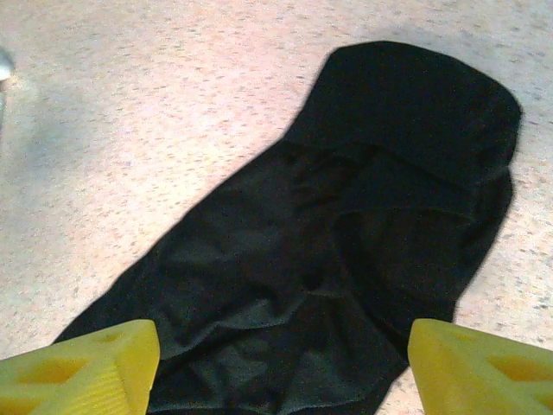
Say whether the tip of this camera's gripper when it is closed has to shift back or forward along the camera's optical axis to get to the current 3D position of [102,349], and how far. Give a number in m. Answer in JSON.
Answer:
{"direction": "back", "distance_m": 0.019}

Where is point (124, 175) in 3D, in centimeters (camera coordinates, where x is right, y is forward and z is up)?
(-15.7, 34.7, 3.7)

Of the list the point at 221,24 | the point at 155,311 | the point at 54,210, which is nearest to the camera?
the point at 155,311

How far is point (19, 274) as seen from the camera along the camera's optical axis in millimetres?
381

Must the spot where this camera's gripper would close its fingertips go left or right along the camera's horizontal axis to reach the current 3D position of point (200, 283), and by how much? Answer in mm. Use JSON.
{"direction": "left", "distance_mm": 59}

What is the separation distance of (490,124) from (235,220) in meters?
0.179

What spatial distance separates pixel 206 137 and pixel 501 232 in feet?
0.813

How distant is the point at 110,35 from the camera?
391 mm

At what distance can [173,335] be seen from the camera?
0.240 meters

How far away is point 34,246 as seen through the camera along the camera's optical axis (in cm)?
38.0

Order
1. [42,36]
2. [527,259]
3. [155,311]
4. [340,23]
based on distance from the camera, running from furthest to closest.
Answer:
[42,36] → [340,23] → [155,311] → [527,259]

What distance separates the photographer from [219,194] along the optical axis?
26.2 centimetres

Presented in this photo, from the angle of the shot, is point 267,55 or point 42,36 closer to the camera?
point 267,55

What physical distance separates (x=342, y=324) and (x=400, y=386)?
6.1 cm

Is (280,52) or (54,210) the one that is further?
(54,210)

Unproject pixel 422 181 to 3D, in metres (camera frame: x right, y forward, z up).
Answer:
(0.078, 0.181, 0.016)

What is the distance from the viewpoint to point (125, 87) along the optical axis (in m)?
0.367

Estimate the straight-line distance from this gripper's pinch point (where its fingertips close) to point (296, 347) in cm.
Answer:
15.1

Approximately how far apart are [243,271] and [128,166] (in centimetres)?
18.6

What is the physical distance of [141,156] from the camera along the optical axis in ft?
1.124

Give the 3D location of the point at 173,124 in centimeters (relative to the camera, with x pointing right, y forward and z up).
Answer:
(-10.3, 33.4, 8.6)

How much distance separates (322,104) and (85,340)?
0.617ft

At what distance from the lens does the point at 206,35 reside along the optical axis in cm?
33.8

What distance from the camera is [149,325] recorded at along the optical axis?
0.295 feet

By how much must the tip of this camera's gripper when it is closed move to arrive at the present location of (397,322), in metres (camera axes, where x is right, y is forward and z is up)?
(0.063, 0.087, -0.025)

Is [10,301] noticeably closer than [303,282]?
No

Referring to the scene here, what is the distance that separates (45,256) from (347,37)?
382 millimetres
